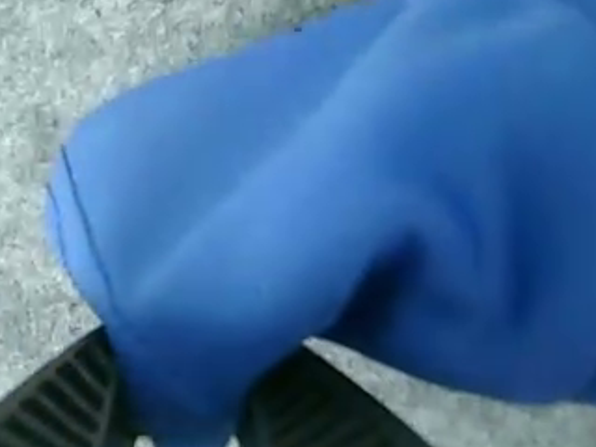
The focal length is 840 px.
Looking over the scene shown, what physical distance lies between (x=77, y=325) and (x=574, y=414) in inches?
4.44

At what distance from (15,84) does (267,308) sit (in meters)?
0.124

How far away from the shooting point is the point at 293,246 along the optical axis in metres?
0.113

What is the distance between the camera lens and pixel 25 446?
3.82 inches

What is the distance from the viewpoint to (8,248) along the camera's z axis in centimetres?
20.6

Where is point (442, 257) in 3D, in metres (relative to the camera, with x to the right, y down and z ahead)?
(0.021, 0.005, 0.123)

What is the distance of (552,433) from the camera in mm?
179

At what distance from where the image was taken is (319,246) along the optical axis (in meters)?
0.114

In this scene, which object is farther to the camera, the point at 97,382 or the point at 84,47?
the point at 84,47

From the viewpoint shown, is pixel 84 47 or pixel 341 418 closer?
pixel 341 418

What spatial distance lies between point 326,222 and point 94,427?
4.0cm

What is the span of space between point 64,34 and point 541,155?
0.407 ft

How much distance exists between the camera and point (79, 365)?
11.3 centimetres

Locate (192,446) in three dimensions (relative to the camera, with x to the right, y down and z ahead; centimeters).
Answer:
(-1.6, 3.3, 12.7)

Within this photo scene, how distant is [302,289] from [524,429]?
0.088m

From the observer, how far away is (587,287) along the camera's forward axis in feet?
0.444

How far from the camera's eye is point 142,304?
11.5 centimetres

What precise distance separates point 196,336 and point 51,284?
0.102 meters

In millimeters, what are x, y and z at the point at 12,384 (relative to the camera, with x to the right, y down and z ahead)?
(-71, 40, 206)

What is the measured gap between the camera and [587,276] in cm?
13.5
